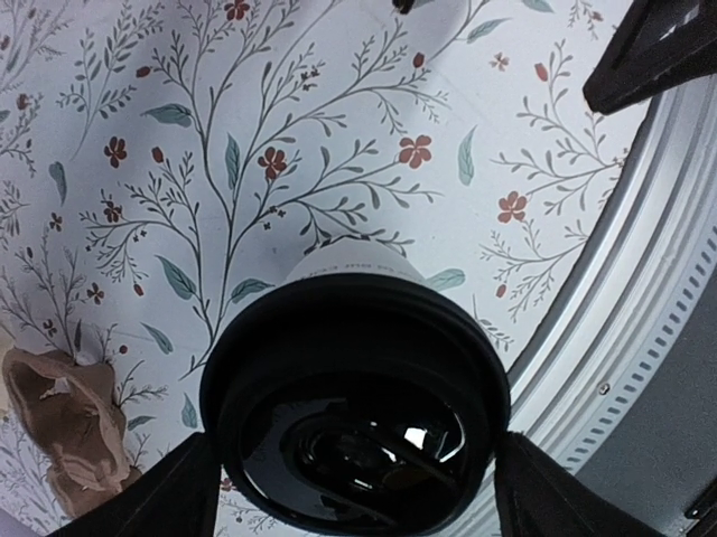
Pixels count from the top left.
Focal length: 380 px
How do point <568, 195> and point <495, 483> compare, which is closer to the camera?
point <495, 483>
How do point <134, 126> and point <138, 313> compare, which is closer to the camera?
point <134, 126>
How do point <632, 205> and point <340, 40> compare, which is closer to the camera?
point <340, 40>
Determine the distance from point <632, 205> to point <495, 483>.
approx. 20.0 centimetres
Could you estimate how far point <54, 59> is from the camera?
approx. 16.4 centimetres
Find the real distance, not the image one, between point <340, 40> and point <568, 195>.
approx. 15.3 centimetres
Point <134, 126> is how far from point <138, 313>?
approx. 11.4 centimetres
